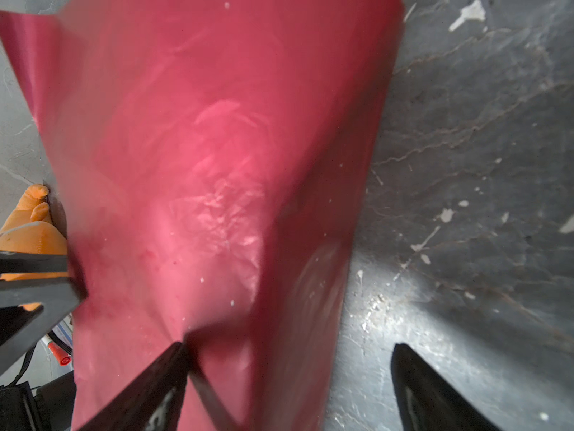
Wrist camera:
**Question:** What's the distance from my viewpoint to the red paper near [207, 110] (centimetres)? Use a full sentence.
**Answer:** The red paper is at a depth of 6.1cm.

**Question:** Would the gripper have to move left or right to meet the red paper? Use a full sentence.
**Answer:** Relative to my fingers, the red paper is on my left.

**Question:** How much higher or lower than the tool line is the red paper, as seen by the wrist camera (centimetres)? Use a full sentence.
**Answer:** Viewed through the wrist-mounted camera, the red paper is displaced vertically from the gripper's boresight by 8.2cm up.

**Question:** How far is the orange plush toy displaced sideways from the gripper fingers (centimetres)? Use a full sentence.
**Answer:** Measured sideways from the fingers, the position of the orange plush toy is 35.6cm left.

